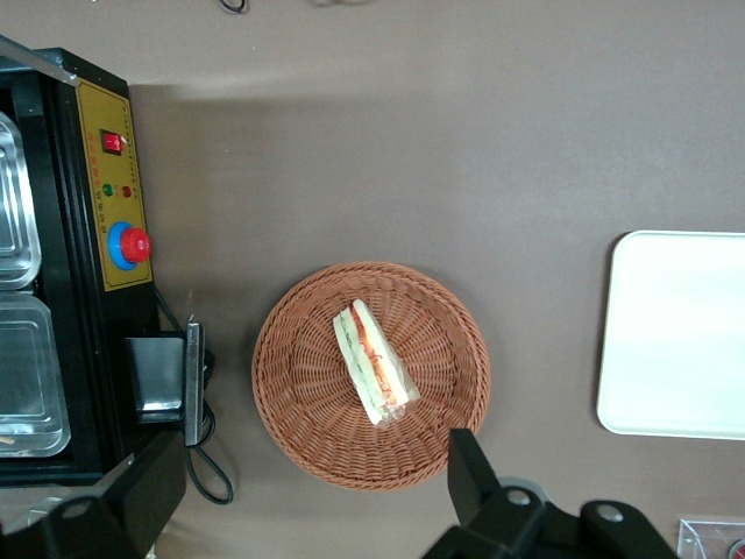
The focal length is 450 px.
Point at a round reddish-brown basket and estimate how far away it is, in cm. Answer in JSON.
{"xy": [311, 410], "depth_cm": 61.2}
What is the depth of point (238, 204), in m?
0.592
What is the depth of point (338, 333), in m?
0.559
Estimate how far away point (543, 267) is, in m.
0.576
